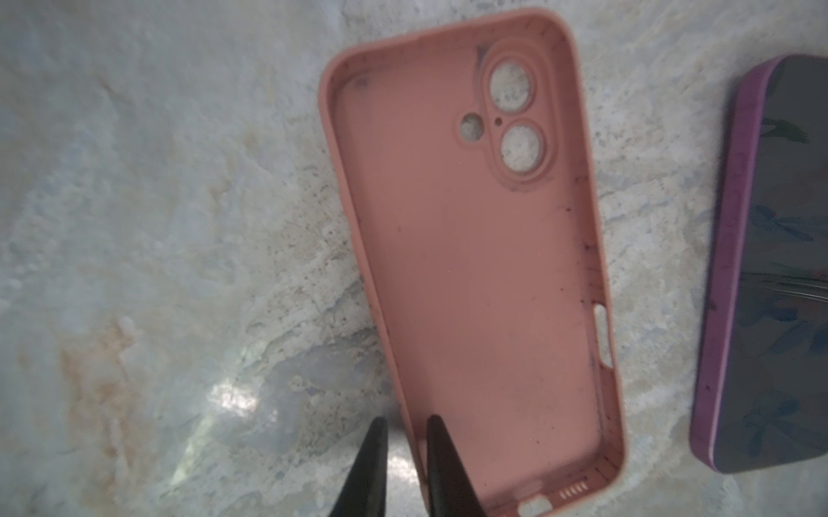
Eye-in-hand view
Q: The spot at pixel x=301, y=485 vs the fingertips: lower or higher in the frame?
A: The spot at pixel x=301, y=485 is lower in the frame.
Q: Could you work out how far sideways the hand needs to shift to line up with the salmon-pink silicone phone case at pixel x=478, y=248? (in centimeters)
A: My estimate is 2.5 cm to the right.
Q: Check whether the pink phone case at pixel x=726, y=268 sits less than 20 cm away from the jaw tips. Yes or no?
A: Yes.
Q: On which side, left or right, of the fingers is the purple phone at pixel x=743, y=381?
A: Right, that's it.
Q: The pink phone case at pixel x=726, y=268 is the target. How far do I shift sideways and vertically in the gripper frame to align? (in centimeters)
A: You'd move 11.9 cm to the right and 3.9 cm up.
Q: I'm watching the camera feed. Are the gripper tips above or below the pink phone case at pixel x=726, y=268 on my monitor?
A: The gripper tips appear below the pink phone case at pixel x=726, y=268 in the image.
